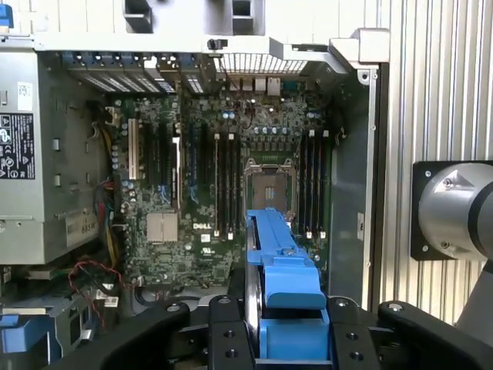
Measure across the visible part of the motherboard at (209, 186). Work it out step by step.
Actual span ~ 32.1 cm
Edges: (116, 195), (329, 176)
Span in the image = sqrt((329 - 116)**2 + (195 - 176)**2) = 214 px
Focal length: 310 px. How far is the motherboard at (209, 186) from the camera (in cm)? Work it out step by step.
Distance from the camera = focal length * actual span / span in the image = 310 * 32.1 / 214 = 46.5 cm
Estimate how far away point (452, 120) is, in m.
0.492
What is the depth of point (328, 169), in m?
0.465
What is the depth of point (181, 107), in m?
0.403
